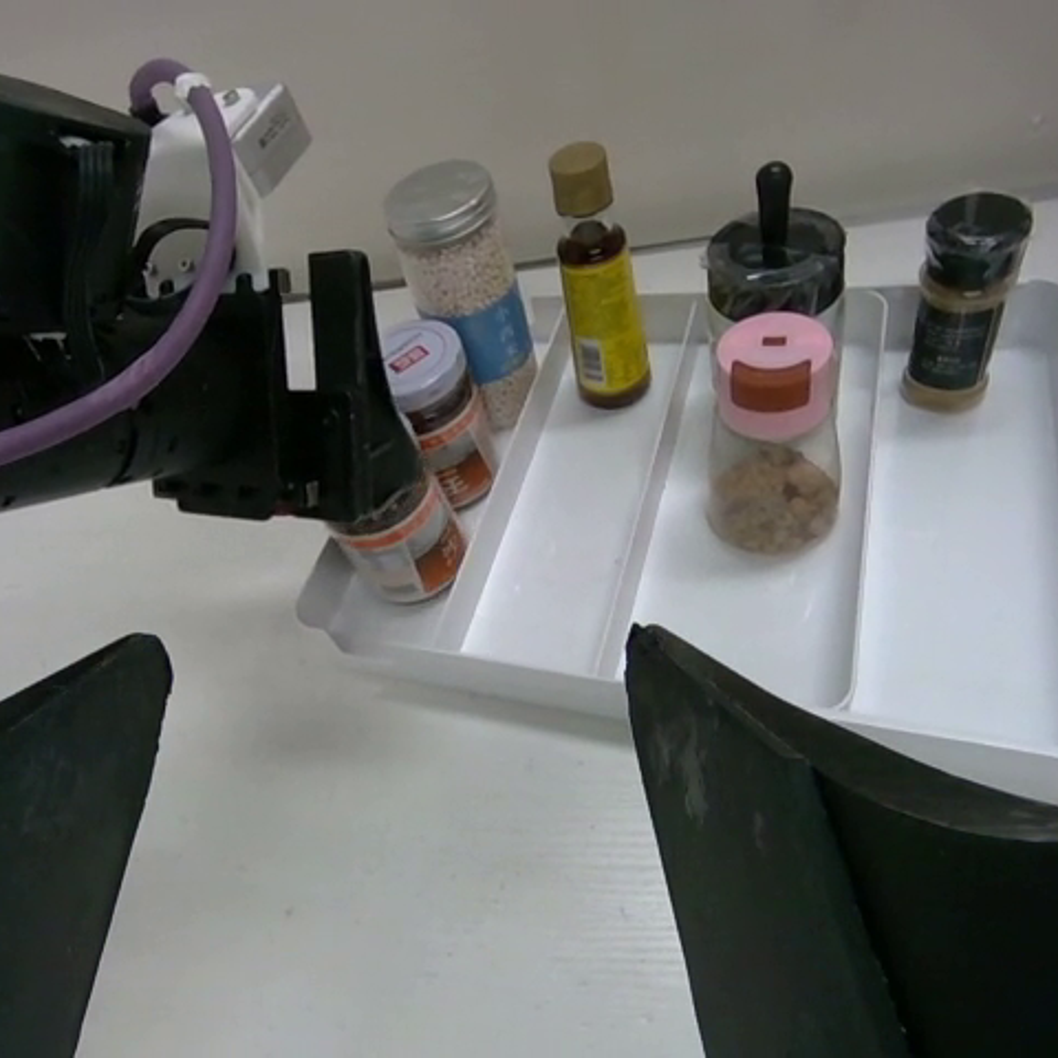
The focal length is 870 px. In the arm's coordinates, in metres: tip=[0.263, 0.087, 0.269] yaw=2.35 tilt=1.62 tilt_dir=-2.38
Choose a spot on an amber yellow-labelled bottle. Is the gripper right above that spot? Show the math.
Amber yellow-labelled bottle: at (598, 276)
Going straight down, the gripper lands at: (605, 1020)
Offset right in the picture ≈ 0.059 m
Offset up in the picture ≈ 0.319 m
Picture right, in the arm's axes = (cos(yaw), sin(yaw)) = (cos(2.35), sin(2.35)) = (-0.703, 0.711)
Picture up, in the arm's axes = (-sin(yaw), cos(yaw)) = (-0.711, -0.703)
Move = offset right × picture right + offset up × picture up = 0.059 × (-0.703, 0.711) + 0.319 × (-0.711, -0.703) = (-0.268, -0.182) m
Goal = tip + move = (0.263, 0.087) + (-0.268, -0.182) = (-0.005, -0.095) m
Length of the move = √((-0.268)² + (-0.182)²) = 0.324 m
Lined up (within 0.02 m)? 0.324 ≥ 0.02, so no
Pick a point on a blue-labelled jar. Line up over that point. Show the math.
Blue-labelled jar: at (455, 276)
Going straight down, the gripper lands at: (605, 1020)
Offset right in the picture ≈ -0.013 m
Offset up in the picture ≈ 0.317 m
Picture right, in the arm's axes = (cos(yaw), sin(yaw)) = (cos(2.35), sin(2.35)) = (-0.703, 0.711)
Picture up, in the arm's axes = (-sin(yaw), cos(yaw)) = (-0.711, -0.703)
Move = offset right × picture right + offset up × picture up = -0.013 × (-0.703, 0.711) + 0.317 × (-0.711, -0.703) = (-0.216, -0.232) m
Goal = tip + move = (0.263, 0.087) + (-0.216, -0.232) = (0.047, -0.145) m
Length of the move = √((-0.216)² + (-0.232)²) = 0.317 m
Lined up before the move (within 0.02 m)? 0.317 ≥ 0.02, so no
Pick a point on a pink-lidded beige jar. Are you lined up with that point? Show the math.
Pink-lidded beige jar: at (770, 430)
Going straight down, the gripper lands at: (605, 1020)
Offset right in the picture ≈ 0.113 m
Offset up in the picture ≈ 0.198 m
Picture right, in the arm's axes = (cos(yaw), sin(yaw)) = (cos(2.35), sin(2.35)) = (-0.703, 0.711)
Picture up, in the arm's axes = (-sin(yaw), cos(yaw)) = (-0.711, -0.703)
Move = offset right × picture right + offset up × picture up = 0.113 × (-0.703, 0.711) + 0.198 × (-0.711, -0.703) = (-0.220, -0.059) m
Goal = tip + move = (0.263, 0.087) + (-0.220, -0.059) = (0.043, 0.028) m
Length of the move = √((-0.220)² + (-0.059)²) = 0.228 m
Lined up (within 0.02 m)? 0.228 ≥ 0.02, so no
